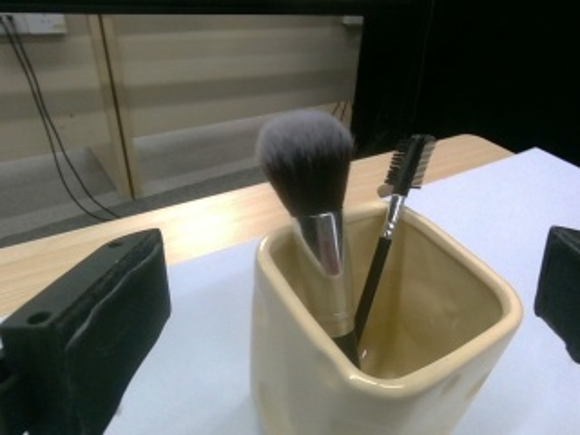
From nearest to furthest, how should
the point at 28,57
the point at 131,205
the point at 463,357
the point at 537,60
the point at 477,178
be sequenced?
the point at 463,357 < the point at 477,178 < the point at 537,60 < the point at 28,57 < the point at 131,205

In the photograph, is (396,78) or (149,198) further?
(149,198)

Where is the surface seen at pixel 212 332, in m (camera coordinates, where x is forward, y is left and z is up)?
(0.245, 0.047, -0.071)

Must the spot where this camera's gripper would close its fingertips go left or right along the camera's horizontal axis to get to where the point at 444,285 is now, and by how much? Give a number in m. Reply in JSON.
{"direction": "right", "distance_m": 0.051}

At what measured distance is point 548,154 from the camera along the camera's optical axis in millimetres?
510

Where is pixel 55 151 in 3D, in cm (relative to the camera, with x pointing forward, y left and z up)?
(120.4, 70.0, 19.8)

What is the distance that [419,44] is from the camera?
1.262 metres

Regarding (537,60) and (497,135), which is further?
(497,135)

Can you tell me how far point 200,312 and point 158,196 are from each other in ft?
4.466

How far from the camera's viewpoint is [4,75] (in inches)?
41.25

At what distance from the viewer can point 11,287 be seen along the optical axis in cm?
28.7

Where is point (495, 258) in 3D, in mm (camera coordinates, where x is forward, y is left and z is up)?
(326, -176, -35)

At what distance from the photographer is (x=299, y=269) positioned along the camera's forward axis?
16.5cm

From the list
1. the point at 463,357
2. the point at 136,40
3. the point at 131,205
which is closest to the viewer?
the point at 463,357

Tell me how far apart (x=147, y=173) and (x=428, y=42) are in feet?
3.578

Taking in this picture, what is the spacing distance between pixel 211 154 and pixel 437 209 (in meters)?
1.332

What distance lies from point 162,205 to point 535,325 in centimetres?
138.2

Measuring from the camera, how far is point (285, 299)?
128 mm

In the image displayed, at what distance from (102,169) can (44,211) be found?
225mm

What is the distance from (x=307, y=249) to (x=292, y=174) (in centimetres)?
3.3

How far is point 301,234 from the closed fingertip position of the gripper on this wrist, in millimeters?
41

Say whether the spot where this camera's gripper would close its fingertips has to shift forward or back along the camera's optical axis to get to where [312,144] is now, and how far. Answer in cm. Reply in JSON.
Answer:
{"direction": "forward", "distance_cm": 2.0}

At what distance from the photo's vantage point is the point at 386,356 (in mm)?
224

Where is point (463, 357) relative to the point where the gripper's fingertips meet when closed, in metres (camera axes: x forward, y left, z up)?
(0.003, -0.036, -0.036)

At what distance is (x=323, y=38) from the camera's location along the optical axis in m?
1.587

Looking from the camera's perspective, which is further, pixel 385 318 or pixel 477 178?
pixel 477 178

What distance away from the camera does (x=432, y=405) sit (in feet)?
0.397
